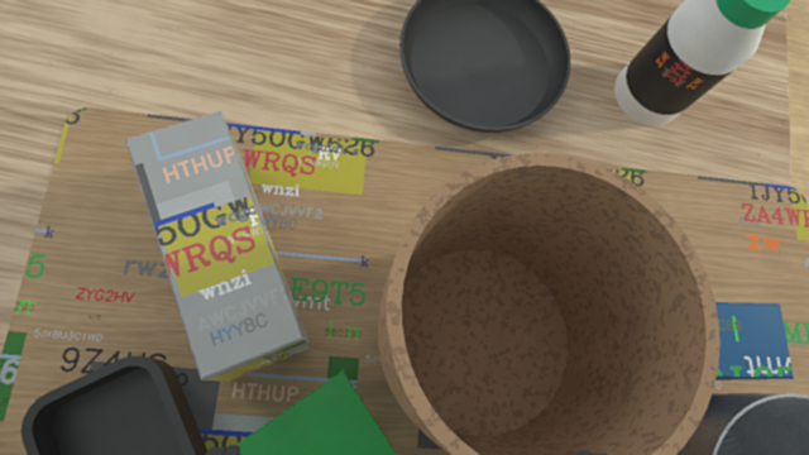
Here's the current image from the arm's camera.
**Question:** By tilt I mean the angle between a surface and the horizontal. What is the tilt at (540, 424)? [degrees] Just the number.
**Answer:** 85

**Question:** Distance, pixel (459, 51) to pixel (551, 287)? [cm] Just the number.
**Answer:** 16.0

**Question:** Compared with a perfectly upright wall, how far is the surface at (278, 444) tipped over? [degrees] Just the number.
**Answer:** 90

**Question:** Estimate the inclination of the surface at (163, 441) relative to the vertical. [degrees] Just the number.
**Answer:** 90

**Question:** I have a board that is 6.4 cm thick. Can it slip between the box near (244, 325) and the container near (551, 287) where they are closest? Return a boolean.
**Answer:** False

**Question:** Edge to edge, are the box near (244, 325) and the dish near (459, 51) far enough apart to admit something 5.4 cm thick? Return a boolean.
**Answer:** True

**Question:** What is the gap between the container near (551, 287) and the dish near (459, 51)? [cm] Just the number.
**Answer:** 6.4

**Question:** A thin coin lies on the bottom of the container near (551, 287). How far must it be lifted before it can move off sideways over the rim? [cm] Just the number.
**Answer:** 11.0

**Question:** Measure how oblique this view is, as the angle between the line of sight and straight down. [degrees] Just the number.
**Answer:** 17

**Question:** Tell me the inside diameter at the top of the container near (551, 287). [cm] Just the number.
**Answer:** 10.7

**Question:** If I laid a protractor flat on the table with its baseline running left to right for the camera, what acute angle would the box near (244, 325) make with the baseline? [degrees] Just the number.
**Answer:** 67

